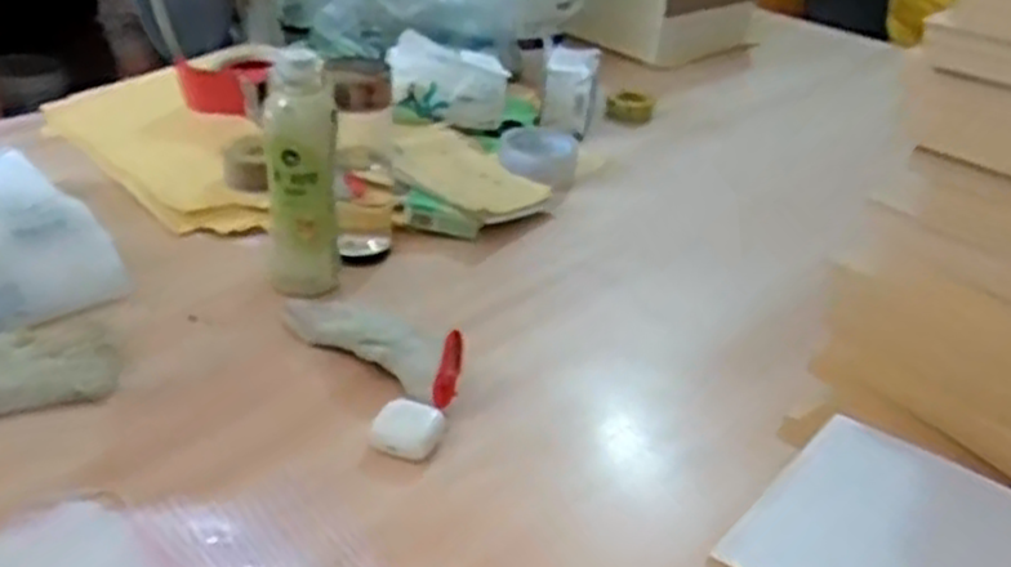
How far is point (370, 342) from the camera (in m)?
0.770
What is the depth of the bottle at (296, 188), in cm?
84.7
